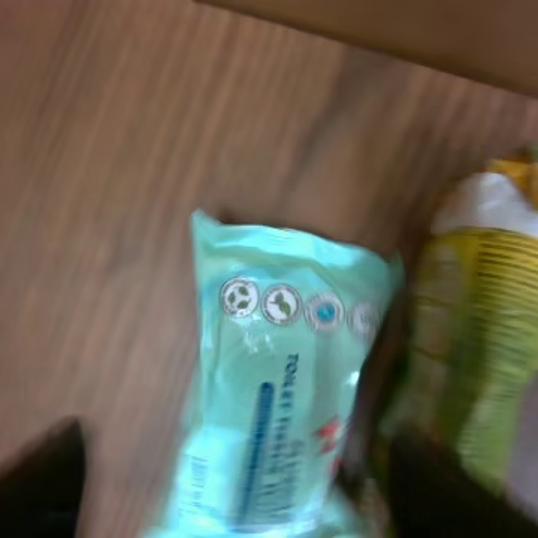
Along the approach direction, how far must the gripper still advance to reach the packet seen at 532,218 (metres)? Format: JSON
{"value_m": 0.049}
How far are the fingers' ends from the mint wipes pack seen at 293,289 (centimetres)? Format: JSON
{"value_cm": 8.7}
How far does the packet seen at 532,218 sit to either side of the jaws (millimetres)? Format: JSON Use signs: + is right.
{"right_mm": 78}
